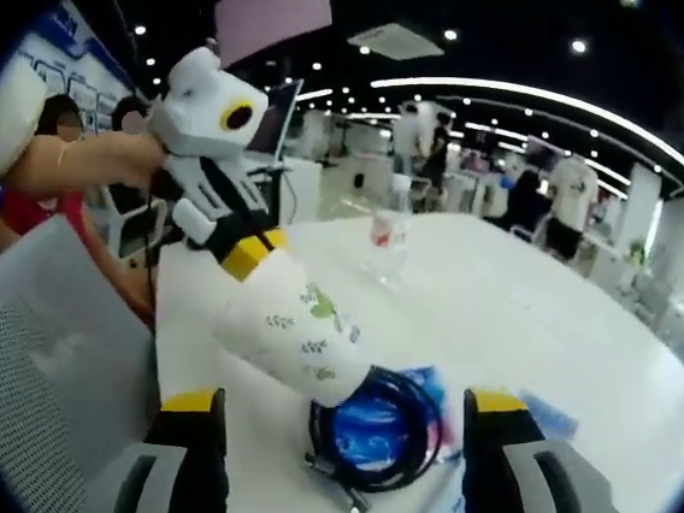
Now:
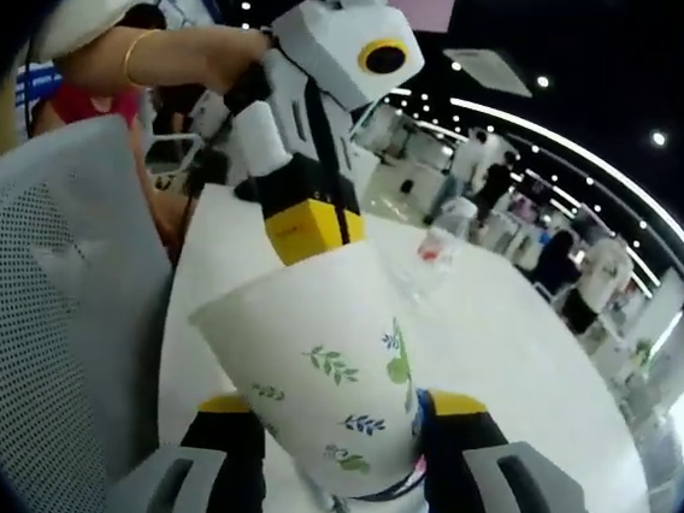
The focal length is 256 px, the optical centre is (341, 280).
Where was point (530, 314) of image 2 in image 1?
[510, 258]
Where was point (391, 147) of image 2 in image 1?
[332, 149]
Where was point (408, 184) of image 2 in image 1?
[360, 178]
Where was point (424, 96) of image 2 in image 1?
[345, 90]
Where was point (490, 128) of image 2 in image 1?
[418, 97]
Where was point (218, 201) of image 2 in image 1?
[177, 261]
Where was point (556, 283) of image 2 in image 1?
[532, 219]
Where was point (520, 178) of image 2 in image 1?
[462, 134]
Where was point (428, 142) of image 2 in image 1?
[364, 132]
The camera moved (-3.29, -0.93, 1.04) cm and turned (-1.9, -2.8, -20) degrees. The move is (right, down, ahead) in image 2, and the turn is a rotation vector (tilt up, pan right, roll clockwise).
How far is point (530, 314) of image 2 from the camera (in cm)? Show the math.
Match in image 1: (510, 258)
Lens distortion: too large to triangulate
Depth ~ 59.2 cm
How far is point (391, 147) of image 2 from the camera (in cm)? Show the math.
Match in image 1: (332, 149)
Lens distortion: too large to triangulate
Depth ~ 430.1 cm
